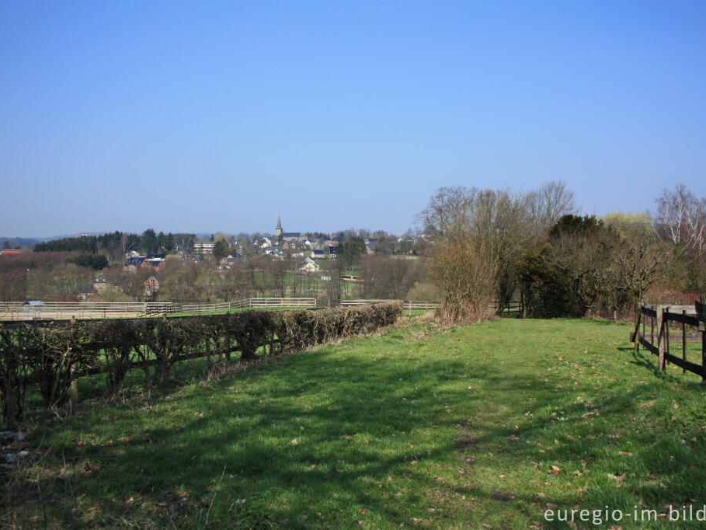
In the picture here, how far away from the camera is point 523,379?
32.9 feet

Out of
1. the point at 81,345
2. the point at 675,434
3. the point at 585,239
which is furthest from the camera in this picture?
the point at 585,239

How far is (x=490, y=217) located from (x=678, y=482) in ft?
87.3

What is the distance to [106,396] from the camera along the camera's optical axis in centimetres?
831

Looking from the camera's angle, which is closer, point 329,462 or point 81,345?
point 329,462

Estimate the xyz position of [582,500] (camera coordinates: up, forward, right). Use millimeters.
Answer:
(-2125, 4212, 2079)

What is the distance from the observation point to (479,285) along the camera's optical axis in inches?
1030

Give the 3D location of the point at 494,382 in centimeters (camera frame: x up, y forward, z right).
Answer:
(-253, 1001, 304)

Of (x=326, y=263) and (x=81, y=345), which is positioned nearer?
(x=81, y=345)

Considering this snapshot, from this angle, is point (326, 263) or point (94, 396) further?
point (326, 263)

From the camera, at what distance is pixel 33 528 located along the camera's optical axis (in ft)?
11.2

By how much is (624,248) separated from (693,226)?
955 inches

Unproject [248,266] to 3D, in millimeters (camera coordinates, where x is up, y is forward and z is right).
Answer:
(-159, 59218, -13345)

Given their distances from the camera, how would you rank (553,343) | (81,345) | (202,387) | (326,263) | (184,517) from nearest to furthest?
(184,517), (81,345), (202,387), (553,343), (326,263)

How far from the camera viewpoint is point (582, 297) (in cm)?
3119

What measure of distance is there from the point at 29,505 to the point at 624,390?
7.88 metres

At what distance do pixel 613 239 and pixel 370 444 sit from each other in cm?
2991

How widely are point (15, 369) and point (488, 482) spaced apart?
682 cm

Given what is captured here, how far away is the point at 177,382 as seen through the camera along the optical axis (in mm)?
9741

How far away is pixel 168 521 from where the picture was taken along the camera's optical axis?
3.90 m

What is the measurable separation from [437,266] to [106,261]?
44.8m

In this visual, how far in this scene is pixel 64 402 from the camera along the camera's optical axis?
25.1 feet

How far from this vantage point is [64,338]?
24.8 feet
